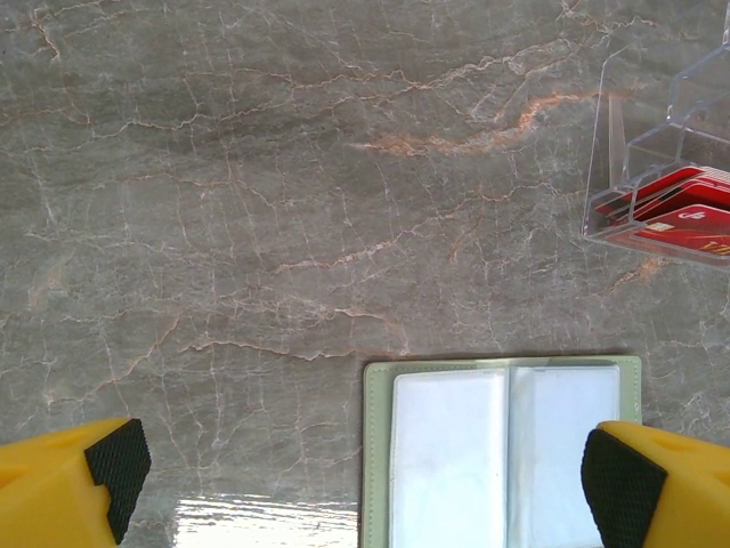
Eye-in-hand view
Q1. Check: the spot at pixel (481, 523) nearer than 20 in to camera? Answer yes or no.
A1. Yes.

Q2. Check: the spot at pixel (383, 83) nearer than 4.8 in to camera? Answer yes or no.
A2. No.

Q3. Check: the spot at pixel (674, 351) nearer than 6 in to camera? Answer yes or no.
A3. No.

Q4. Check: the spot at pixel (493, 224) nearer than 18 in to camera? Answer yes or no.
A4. Yes.

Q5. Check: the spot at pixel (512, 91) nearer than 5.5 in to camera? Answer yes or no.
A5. No.

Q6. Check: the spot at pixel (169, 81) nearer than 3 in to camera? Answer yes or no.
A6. No.

